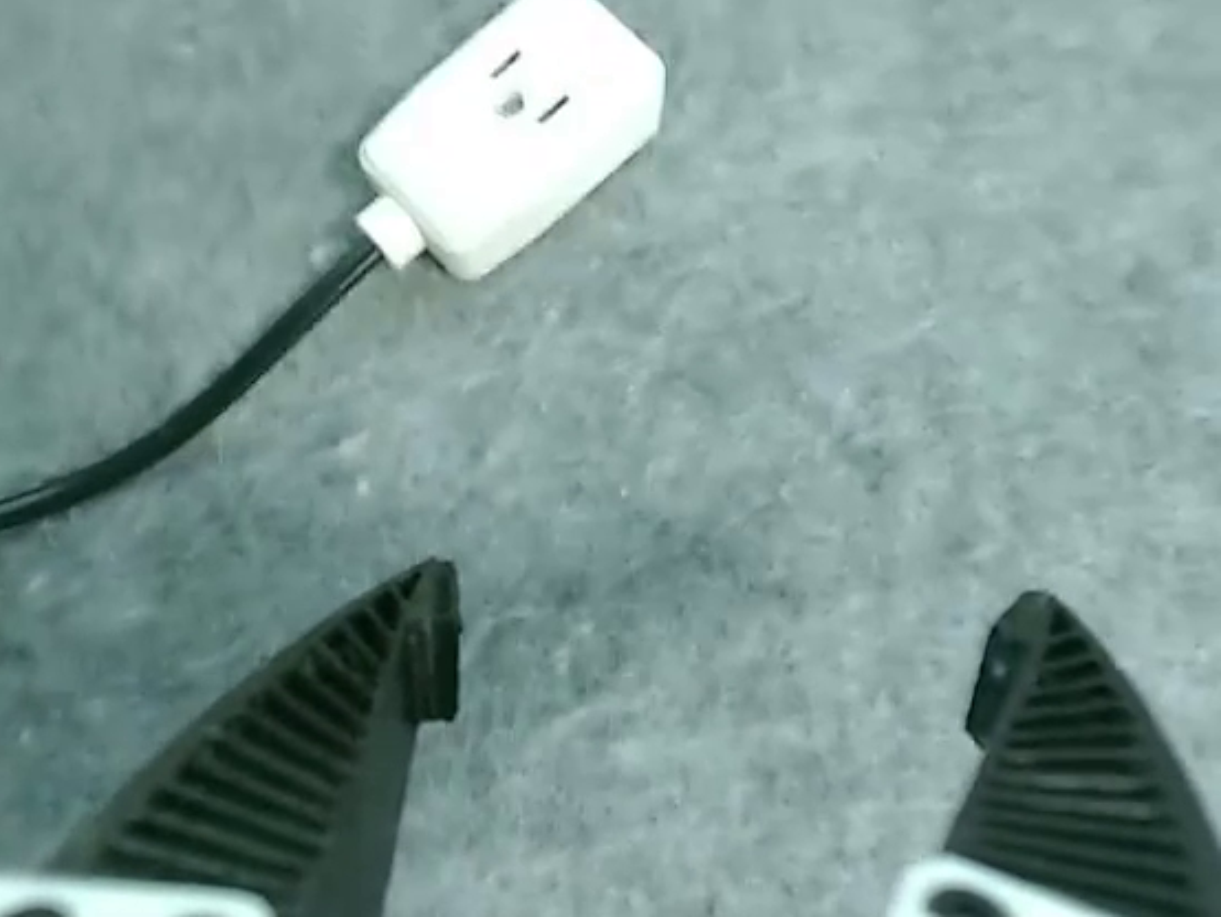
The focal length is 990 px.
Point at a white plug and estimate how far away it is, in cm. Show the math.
Location: (547, 100)
Endpoints: (378, 245), (628, 29)
Span in the image = sqrt((628 - 378)^2 + (245 - 29)^2) = 330 px
Actual span: about 5.5 cm
Depth = focal length * actual span / span in the image = 990 * 5.5 / 330 = 16.5 cm
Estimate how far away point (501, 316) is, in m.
0.176
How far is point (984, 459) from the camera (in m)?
0.164
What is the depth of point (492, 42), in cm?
16.9
